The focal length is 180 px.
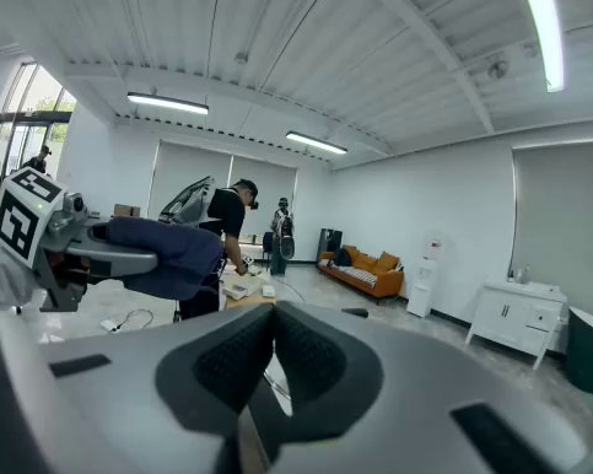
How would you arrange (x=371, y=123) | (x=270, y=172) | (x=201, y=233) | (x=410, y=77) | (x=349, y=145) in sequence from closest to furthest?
(x=201, y=233) → (x=410, y=77) → (x=371, y=123) → (x=349, y=145) → (x=270, y=172)

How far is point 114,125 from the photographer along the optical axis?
234.6cm

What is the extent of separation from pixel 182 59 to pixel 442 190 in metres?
4.019

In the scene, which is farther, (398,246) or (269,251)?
(269,251)

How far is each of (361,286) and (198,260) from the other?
131.30 inches

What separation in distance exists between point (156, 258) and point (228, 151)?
4.372 meters

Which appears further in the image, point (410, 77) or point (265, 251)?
point (265, 251)

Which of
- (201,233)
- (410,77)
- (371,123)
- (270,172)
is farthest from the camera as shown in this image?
(270,172)

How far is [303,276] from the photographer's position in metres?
3.919

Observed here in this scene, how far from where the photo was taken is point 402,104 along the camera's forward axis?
6.202 feet

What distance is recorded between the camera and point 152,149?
2955 mm

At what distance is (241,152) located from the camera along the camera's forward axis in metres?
3.954

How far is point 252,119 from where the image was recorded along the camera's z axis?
275.6 centimetres

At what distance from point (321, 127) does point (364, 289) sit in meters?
2.744

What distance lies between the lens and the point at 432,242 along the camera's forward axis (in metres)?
2.473

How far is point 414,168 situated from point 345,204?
1813 millimetres

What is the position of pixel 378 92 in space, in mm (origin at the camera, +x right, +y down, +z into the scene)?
(1040, -1682, 1746)

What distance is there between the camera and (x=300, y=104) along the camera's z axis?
2219 mm

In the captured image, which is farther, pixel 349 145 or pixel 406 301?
pixel 349 145

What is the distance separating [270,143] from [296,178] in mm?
1139

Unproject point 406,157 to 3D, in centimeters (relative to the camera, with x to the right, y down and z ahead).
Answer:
(210.8, -141.6, 304.1)

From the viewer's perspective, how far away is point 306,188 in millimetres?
4697

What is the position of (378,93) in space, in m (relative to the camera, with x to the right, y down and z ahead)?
(1.048, -1.681, 1.767)
